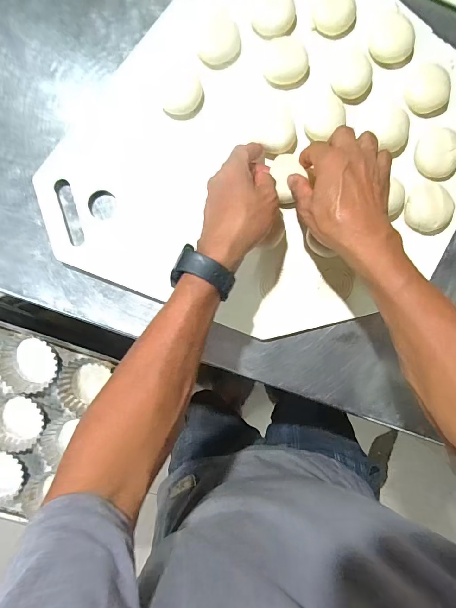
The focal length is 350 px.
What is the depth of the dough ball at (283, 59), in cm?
40.4
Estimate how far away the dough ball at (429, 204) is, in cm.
42.0
